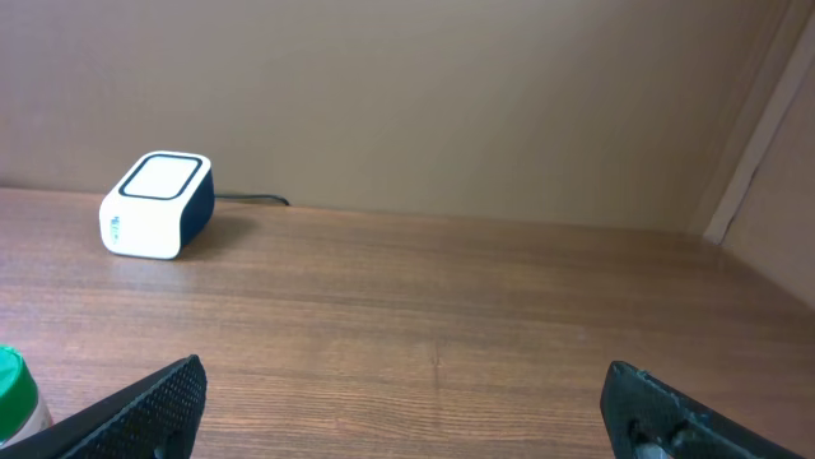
The jar @ (23, 409) appears at a camera distance of 20.4 cm.
To bring the tool in line with the jar @ (23, 409), nudge it left.
Looking through the wrist camera, the vertical separation between the gripper's forward line and the jar @ (23, 409) is 9.6 cm down.
